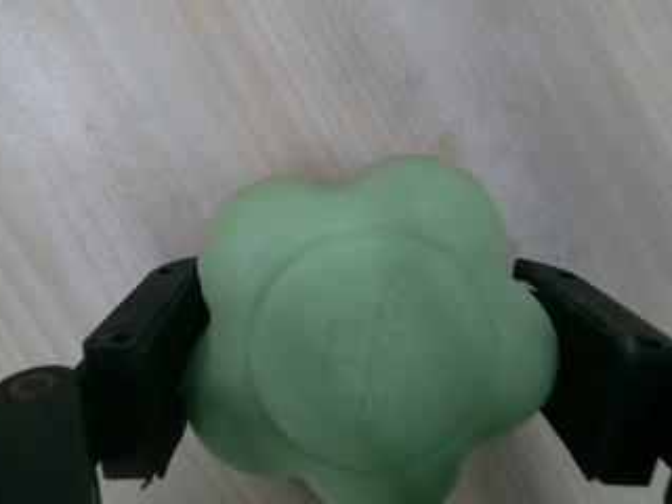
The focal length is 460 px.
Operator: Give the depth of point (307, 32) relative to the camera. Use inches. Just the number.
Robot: 3.9
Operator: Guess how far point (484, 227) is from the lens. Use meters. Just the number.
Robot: 0.070
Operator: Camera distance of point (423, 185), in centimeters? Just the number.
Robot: 6.8
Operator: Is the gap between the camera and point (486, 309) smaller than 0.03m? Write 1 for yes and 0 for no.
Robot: 0
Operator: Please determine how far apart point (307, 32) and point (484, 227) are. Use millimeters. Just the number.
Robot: 60
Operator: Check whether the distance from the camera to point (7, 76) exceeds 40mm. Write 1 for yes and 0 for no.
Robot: 1
